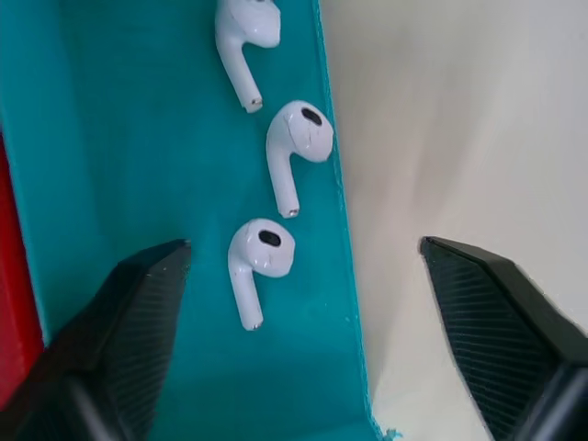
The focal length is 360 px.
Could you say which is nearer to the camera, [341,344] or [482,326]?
[482,326]

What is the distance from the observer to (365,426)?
0.408 ft

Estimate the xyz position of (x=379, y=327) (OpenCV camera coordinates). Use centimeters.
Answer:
(3.2, 3.8, 12.7)

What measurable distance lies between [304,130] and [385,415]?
0.104 m

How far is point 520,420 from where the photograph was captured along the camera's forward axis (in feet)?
0.204

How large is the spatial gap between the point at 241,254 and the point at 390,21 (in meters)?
0.090

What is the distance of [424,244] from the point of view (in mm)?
104

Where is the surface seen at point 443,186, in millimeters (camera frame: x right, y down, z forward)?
(54, -11, 125)

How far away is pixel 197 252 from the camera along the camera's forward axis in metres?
0.107

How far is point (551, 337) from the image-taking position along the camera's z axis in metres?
0.058

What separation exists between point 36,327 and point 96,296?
14mm

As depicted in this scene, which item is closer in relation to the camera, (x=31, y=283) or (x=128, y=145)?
(x=31, y=283)

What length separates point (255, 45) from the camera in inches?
4.12

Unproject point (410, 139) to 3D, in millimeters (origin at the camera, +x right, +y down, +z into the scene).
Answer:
(42, -27, 122)

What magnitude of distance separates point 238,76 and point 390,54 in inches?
2.11

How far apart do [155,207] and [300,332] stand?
0.061 metres

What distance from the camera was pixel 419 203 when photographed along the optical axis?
0.409 feet

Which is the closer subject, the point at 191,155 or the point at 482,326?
the point at 482,326

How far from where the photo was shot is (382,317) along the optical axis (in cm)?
12.7

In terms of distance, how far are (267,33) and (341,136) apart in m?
0.039

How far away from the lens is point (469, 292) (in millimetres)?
78
